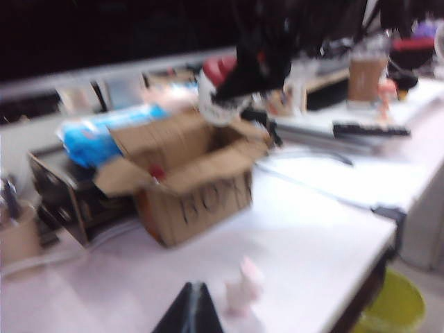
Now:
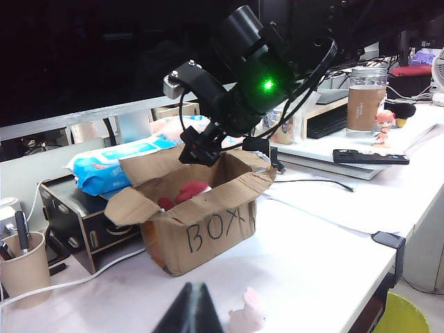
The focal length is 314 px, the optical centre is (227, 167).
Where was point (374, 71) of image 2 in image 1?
[376, 42]
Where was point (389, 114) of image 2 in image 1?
[390, 85]
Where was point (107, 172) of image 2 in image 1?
[97, 141]
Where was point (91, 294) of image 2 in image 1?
[85, 266]
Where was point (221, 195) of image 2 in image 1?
[215, 164]
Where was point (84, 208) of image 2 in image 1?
[76, 179]
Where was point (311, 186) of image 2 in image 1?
[309, 159]
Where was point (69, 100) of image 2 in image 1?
[55, 65]
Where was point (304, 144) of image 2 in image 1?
[303, 117]
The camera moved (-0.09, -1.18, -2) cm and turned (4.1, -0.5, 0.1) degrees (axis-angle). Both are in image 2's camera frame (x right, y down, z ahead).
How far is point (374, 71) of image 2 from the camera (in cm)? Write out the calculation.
Same point in image 1: (376, 42)
Lens distortion: small
Without the rotation = (376, 42) rotated by (-4.1, 0.5, -0.1) degrees = (375, 67)
Parallax in y = 67 − 71 = -4 px, too small to triangulate
Estimated depth ≈ 95.8 cm
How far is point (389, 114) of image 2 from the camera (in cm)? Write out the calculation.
Same point in image 1: (390, 85)
Lens distortion: small
Without the rotation = (390, 85) rotated by (-4.1, 0.5, -0.1) degrees = (391, 108)
Parallax in y = 108 − 114 = -6 px, too small to triangulate
Estimated depth ≈ 84.7 cm
